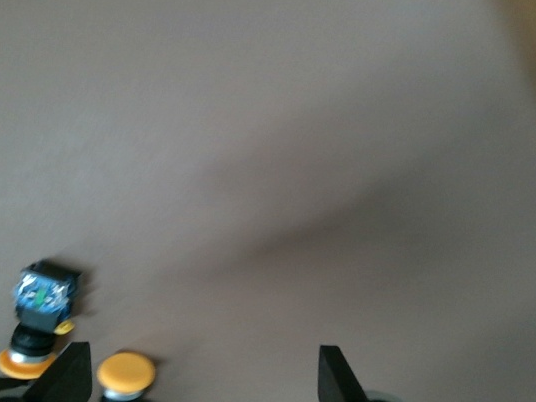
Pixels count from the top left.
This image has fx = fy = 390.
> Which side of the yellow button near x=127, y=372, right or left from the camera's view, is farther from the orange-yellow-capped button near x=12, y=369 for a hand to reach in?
right
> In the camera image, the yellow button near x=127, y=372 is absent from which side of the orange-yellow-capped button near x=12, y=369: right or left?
left
